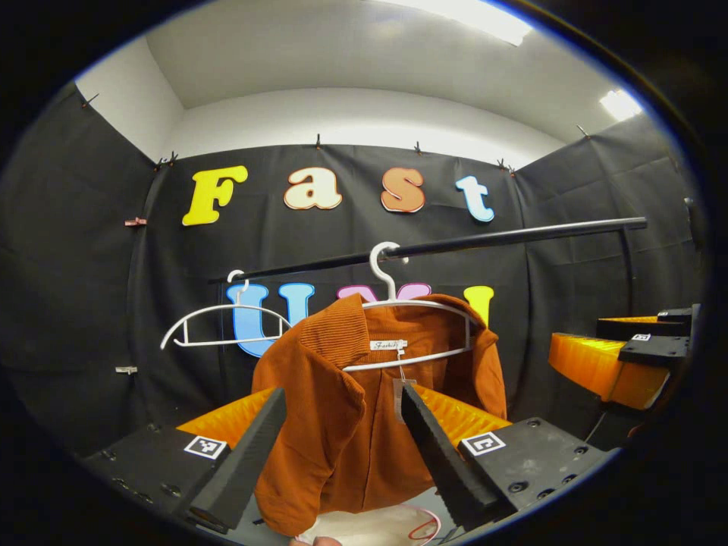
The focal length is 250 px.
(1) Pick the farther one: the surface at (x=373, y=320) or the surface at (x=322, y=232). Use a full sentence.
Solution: In this photo, of the surface at (x=373, y=320) and the surface at (x=322, y=232), the more distant one is the surface at (x=322, y=232).
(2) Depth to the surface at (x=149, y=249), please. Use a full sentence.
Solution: The surface at (x=149, y=249) has a depth from the camera of 0.744 meters.
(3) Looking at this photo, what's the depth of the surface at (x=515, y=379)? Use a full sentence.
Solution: From the lens, the surface at (x=515, y=379) is about 0.889 meters away.
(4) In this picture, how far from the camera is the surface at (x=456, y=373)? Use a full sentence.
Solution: In this image, the depth of the surface at (x=456, y=373) is roughly 0.359 meters.
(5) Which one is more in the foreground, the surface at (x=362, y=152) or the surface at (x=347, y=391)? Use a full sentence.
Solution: In the depth comparison of the surface at (x=362, y=152) and the surface at (x=347, y=391), the closer one is the surface at (x=347, y=391).
